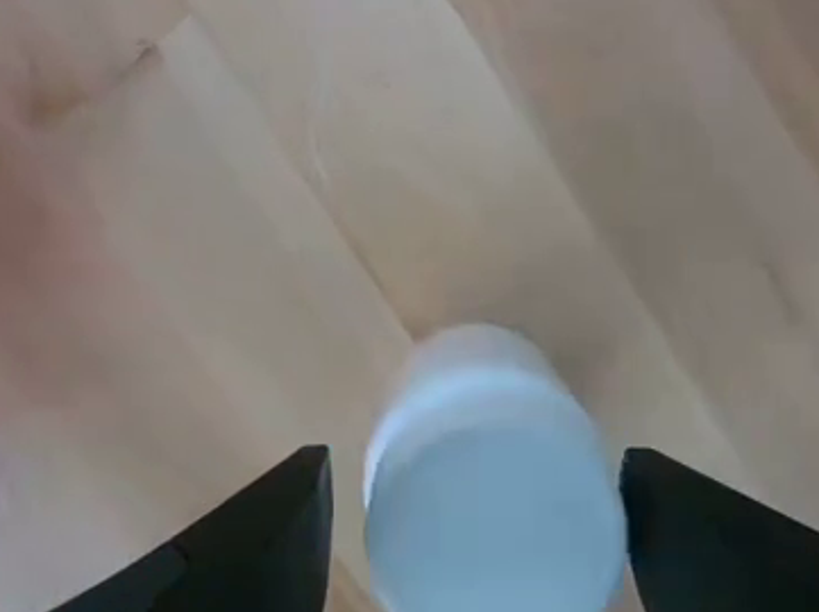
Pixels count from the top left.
1. Report the depth value at the pill bottle at pixel (x=491, y=495). Answer in a sentence.
Measured from the camera, the pill bottle at pixel (x=491, y=495) is 0.097 m away.
